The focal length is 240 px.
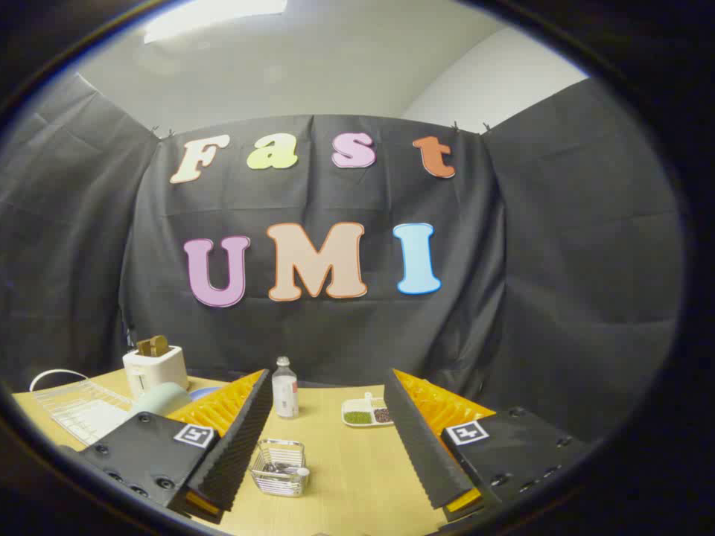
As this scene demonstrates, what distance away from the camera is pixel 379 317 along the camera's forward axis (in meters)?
0.85

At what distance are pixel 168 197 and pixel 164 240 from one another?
0.24 metres

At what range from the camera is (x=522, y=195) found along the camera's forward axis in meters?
0.77

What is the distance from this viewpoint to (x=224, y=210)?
86.8cm

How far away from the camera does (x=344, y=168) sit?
939mm

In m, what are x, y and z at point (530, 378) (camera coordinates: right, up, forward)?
(0.636, -0.437, 0.616)

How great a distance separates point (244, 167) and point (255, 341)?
840 mm

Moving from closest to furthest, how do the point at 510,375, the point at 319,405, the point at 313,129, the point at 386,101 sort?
the point at 319,405 < the point at 510,375 < the point at 313,129 < the point at 386,101

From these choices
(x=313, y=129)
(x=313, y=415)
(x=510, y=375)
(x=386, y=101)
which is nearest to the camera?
(x=313, y=415)

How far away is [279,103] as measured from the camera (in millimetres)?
1180

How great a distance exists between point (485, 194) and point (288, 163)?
2.762 ft

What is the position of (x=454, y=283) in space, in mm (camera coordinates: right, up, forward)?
(359, -61, 849)

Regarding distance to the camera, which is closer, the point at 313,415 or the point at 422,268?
the point at 313,415

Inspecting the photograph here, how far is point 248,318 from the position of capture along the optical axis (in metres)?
0.84

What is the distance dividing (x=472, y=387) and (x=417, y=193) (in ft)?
3.03

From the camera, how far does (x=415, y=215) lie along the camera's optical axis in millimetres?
924

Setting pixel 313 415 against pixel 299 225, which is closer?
pixel 313 415

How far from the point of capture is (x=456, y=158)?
37.83 inches

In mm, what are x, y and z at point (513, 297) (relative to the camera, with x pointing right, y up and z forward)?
(601, -120, 790)

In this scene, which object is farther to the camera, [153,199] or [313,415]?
[153,199]

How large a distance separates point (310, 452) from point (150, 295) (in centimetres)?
98.6

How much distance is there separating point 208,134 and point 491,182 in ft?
4.52

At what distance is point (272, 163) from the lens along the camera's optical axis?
3.005 ft
